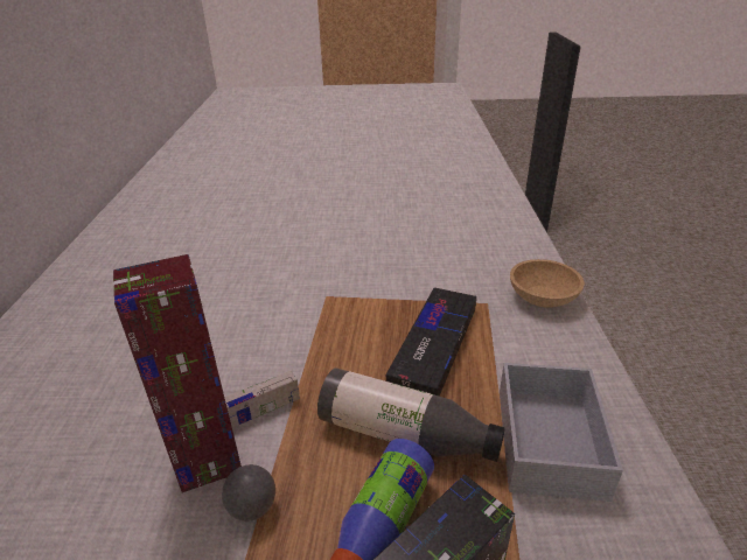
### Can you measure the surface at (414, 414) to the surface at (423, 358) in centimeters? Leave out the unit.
11

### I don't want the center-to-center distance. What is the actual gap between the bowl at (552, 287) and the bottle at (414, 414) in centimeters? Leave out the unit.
21

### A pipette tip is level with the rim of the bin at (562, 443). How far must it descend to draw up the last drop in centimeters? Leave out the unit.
4

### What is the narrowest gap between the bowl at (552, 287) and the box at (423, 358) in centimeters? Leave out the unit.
5

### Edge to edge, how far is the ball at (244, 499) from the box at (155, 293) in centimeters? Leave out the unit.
2

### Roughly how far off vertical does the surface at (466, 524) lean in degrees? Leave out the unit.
90

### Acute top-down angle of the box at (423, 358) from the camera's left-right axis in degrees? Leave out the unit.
68

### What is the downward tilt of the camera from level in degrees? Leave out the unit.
34

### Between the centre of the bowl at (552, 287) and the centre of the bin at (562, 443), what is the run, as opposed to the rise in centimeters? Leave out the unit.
23

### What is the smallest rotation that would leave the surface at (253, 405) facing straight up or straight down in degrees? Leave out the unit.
89

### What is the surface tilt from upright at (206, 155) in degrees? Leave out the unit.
90

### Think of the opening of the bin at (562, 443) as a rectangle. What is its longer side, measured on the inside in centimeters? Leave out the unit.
11

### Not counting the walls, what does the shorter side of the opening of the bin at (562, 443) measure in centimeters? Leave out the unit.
8

